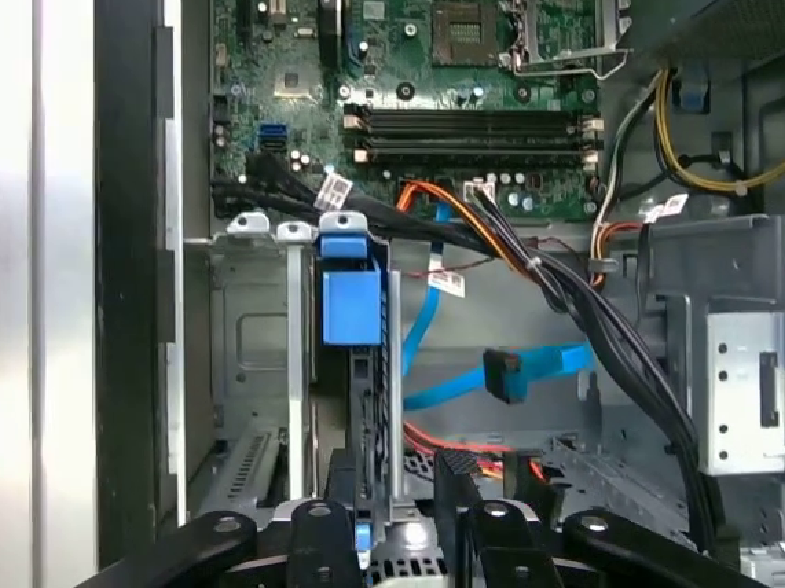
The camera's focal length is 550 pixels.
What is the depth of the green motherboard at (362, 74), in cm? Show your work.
Real span ≈ 23.7 cm
Endpoints: (213, 74), (587, 74)
Span in the image = 587 - 213 = 374 px
Depth = focal length × real span / span in the image = 550 × 23.7 / 374 = 34.9 cm
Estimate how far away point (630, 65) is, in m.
0.337
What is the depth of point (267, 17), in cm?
34.0
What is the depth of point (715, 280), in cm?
24.6
